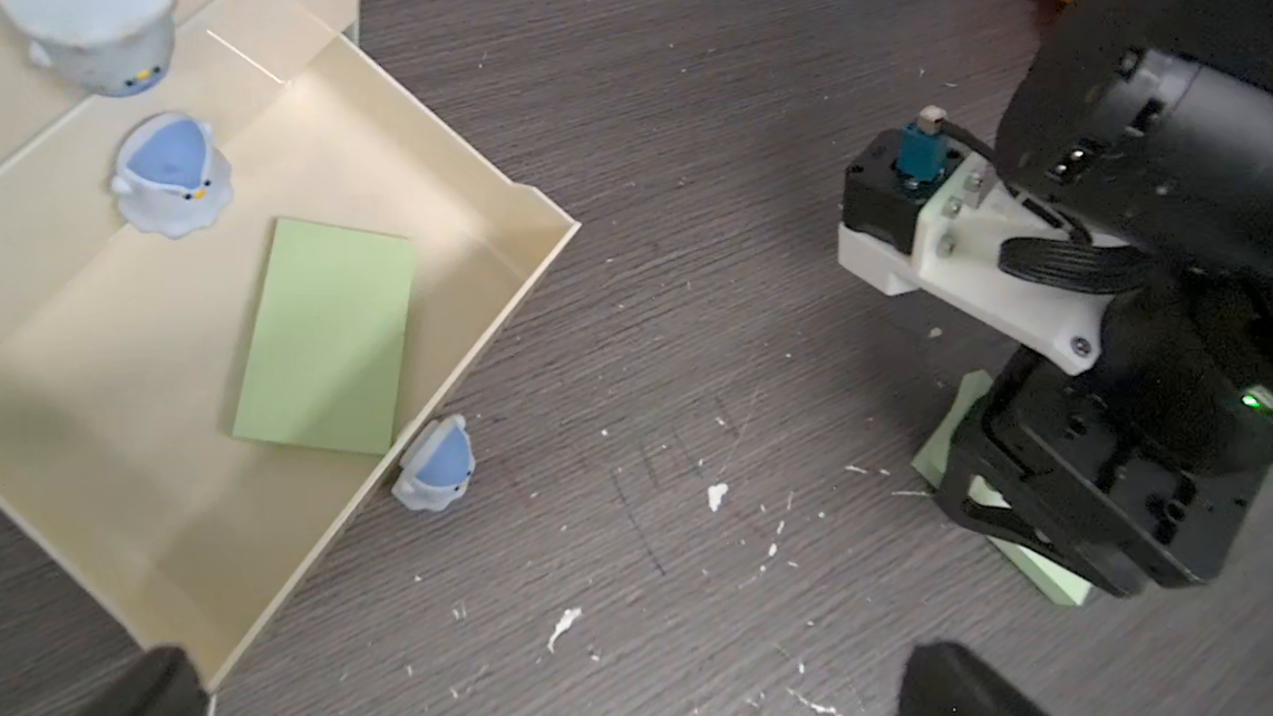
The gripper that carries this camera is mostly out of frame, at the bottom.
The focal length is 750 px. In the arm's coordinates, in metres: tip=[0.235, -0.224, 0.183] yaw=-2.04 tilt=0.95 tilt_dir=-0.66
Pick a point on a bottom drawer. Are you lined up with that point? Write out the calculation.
Bottom drawer: at (182, 518)
Going straight down, the gripper lands at: (411, 670)
Offset right in the image ≈ -0.077 m
Offset up in the image ≈ 0.042 m
Image right, in the arm's axes = (cos(yaw), sin(yaw)) = (cos(-2.04), sin(-2.04)) = (-0.452, -0.892)
Image up, in the arm's axes = (-sin(yaw), cos(yaw)) = (0.892, -0.452)
Move = offset right * image right + offset up * image up = -0.077 * (-0.452, -0.892) + 0.042 * (0.892, -0.452) = (0.072, 0.050) m
Goal = tip + move = (0.235, -0.224) + (0.072, 0.050) = (0.307, -0.174) m
Length of the move = sqrt(0.072^2 + 0.050^2) = 0.088 m
Lined up (within 0.02 m)? 0.088 >= 0.02, so no
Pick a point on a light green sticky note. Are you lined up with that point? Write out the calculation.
Light green sticky note: at (323, 364)
Going straight down, the gripper lands at: (411, 670)
Offset right in the image ≈ -0.039 m
Offset up in the image ≈ 0.091 m
Image right, in the arm's axes = (cos(yaw), sin(yaw)) = (cos(-2.04), sin(-2.04)) = (-0.452, -0.892)
Image up, in the arm's axes = (-sin(yaw), cos(yaw)) = (0.892, -0.452)
Move = offset right * image right + offset up * image up = -0.039 * (-0.452, -0.892) + 0.091 * (0.892, -0.452) = (0.099, -0.006) m
Goal = tip + move = (0.235, -0.224) + (0.099, -0.006) = (0.334, -0.230) m
Length of the move = sqrt(0.099^2 + (-0.006)^2) = 0.099 m
Lined up (within 0.02 m)? 0.099 >= 0.02, so no
